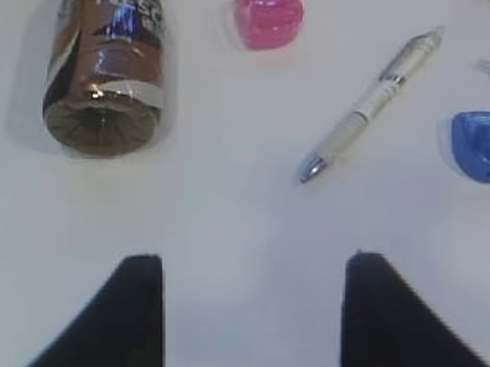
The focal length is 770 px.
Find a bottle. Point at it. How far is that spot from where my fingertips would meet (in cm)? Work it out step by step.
Where the fingertips would meet: at (255, 311), depth ≈ 12.0 cm
Bottle: at (104, 77), depth ≈ 36.8 cm
Forward = object depth - fingertip depth = 36.8 - 12.0 = 24.8 cm
Right of the fingertips ≈ -6.7 cm
Down from the fingertips ≈ -4.6 cm
Straight-line distance = √(forward² + right² + down²) = √(24.8² + (-6.7)² + (-4.6)²) = 26.1 cm
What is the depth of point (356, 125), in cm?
43.2
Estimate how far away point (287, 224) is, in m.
0.403
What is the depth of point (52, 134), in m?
0.388
